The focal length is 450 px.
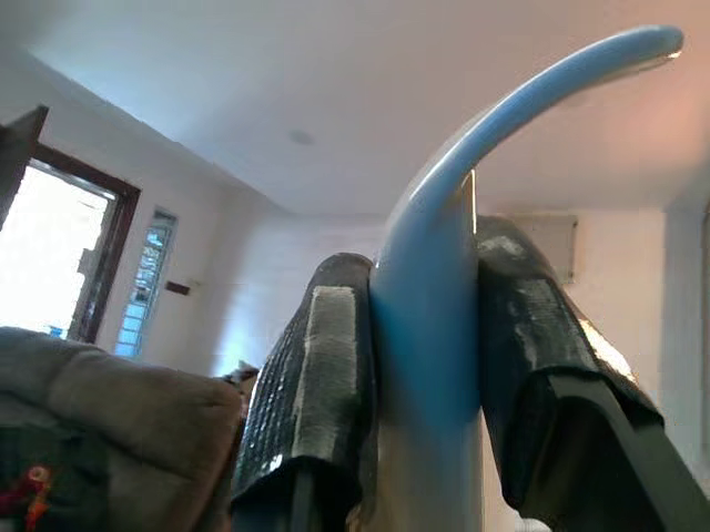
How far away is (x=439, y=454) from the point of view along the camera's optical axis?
0.078 metres

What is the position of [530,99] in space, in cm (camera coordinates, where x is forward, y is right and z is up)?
(6.4, 2.5, 2.3)

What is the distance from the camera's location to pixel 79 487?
838mm

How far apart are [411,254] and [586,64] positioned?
0.119 ft

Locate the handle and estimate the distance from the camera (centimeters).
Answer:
[433, 298], 7.3 centimeters

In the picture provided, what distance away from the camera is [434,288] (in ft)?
0.239

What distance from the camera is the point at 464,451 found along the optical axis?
0.257ft

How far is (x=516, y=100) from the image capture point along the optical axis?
0.065 m

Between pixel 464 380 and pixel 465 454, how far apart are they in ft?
0.047

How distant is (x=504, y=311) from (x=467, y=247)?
1.2 centimetres

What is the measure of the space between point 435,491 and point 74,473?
100.0 cm

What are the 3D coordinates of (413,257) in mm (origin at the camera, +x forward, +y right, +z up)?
(72, 9, 1)

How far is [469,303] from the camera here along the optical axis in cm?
7.4

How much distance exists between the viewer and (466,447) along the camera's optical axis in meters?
0.078

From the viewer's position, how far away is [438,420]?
0.250 ft
